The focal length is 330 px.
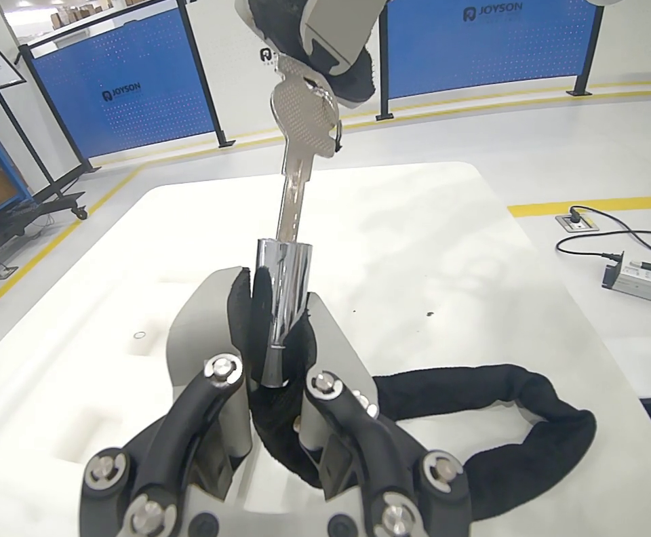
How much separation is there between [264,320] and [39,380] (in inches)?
9.85

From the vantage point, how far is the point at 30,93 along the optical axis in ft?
8.39

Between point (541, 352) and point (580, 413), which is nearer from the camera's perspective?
point (580, 413)

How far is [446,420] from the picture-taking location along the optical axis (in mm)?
227

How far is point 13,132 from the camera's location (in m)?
2.33

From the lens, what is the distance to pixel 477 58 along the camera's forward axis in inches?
103.40

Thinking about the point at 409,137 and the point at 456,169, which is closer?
the point at 456,169

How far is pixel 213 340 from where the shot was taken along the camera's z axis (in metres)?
0.10

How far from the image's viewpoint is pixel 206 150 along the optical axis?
303.0 cm

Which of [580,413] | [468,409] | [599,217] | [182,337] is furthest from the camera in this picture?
[599,217]

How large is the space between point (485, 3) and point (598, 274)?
86.00 inches

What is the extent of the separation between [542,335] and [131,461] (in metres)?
0.32

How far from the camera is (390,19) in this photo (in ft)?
8.08

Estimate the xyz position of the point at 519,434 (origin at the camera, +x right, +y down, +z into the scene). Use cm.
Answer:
(12.8, 10.9, 21.8)

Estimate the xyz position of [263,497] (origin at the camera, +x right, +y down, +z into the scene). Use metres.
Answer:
(-0.038, 0.144, 0.187)

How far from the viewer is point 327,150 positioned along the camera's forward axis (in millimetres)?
125

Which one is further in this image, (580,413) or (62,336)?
(62,336)

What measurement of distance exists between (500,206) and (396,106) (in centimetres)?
281.5

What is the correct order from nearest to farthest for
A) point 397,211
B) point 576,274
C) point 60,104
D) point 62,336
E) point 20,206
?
point 62,336, point 397,211, point 576,274, point 20,206, point 60,104

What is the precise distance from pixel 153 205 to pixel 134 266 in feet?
0.83

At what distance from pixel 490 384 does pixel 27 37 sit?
452.6 centimetres

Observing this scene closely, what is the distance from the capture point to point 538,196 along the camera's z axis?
162.3 cm

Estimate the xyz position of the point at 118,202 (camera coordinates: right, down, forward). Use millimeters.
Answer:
(-1582, -522, 2328)
